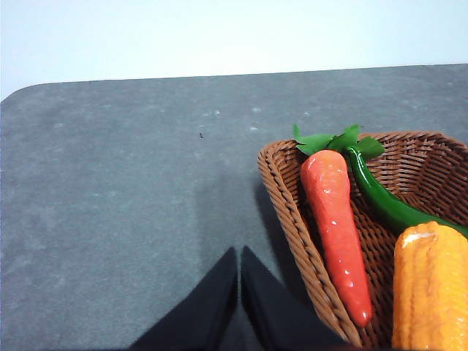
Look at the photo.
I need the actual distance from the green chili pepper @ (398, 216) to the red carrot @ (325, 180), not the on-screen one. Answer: 69 mm
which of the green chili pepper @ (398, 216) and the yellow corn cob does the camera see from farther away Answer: The green chili pepper
